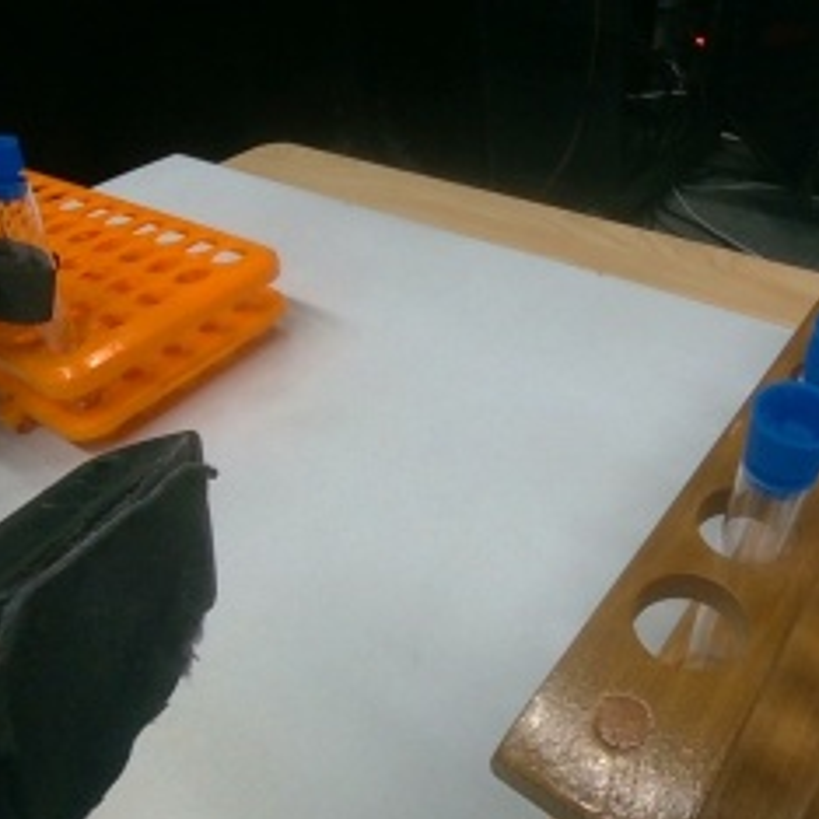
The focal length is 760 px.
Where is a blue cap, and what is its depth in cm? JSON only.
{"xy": [796, 432], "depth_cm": 14.1}
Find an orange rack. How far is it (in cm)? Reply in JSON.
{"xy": [166, 295], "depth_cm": 34.9}
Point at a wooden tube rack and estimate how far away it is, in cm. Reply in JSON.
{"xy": [659, 743], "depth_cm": 13.3}
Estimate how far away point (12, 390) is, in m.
0.339
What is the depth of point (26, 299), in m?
0.289
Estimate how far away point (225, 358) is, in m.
0.385
